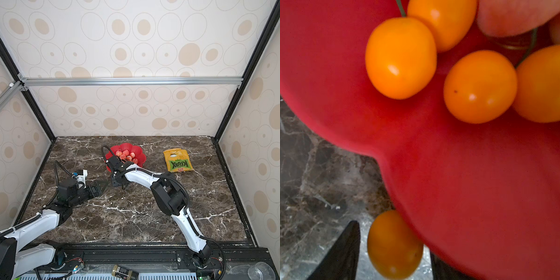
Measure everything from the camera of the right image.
Comparing the red bowl at pixel (486, 194) with point (350, 208), the nearer to the camera is the red bowl at pixel (486, 194).
The z-distance from the camera to point (479, 62) is 8 centimetres.
Along the camera's viewing axis, point (342, 270) is 6 centimetres out.
With point (294, 58) set to zero depth, point (492, 34) sits at 3 centimetres.
Point (522, 141) lies at roughly 10 centimetres from the camera.
The z-distance from the camera to point (463, 199) is 7 centimetres.
